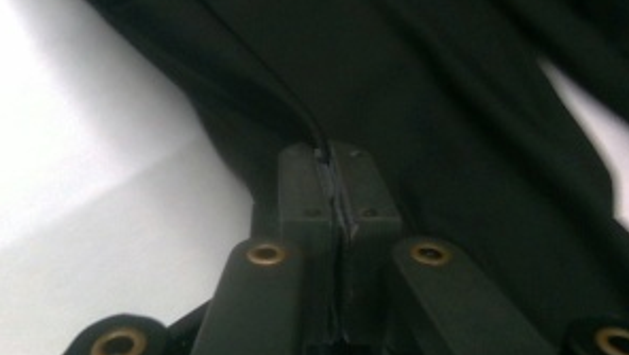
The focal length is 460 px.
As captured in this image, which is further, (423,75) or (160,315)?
(423,75)

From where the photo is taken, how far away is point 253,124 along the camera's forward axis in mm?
143

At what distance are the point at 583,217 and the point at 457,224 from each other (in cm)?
5.0

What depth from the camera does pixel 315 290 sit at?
0.268 ft

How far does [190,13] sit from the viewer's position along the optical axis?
0.518 ft

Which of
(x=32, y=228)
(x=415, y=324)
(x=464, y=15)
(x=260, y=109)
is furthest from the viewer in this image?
(x=464, y=15)

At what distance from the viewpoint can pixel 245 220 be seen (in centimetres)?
13.6

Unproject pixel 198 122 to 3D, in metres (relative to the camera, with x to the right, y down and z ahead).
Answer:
(-0.037, -0.018, 0.145)

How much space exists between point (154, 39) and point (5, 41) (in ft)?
0.157

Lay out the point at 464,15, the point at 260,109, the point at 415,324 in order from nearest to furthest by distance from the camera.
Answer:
the point at 415,324, the point at 260,109, the point at 464,15

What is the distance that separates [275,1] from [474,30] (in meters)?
0.094

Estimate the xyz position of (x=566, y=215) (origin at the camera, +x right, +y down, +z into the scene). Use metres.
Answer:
(0.092, 0.014, 0.178)

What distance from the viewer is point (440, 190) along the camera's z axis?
0.169 m

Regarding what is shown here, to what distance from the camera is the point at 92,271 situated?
0.122 m

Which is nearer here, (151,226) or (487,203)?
(151,226)

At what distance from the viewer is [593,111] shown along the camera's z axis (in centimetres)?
21.5

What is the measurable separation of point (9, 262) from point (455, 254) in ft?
0.366

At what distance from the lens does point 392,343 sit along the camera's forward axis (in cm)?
7.9

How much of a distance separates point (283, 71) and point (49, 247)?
0.096m

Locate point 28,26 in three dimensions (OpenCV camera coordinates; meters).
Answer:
(-0.096, -0.051, 0.144)

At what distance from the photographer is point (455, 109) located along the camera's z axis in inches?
7.42

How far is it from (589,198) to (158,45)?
6.50 inches

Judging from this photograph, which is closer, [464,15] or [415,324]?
[415,324]
